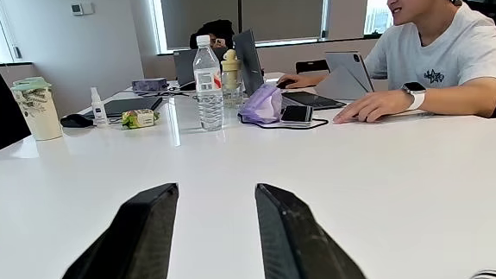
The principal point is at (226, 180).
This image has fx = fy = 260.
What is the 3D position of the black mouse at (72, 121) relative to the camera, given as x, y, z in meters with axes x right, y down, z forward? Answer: -0.446, -0.171, 0.770
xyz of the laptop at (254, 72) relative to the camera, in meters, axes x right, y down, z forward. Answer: 0.098, -0.348, 0.847
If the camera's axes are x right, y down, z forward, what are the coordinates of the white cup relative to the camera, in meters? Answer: -0.451, -0.205, 0.613
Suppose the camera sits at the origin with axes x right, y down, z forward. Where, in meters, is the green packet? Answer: -0.224, -0.171, 0.723
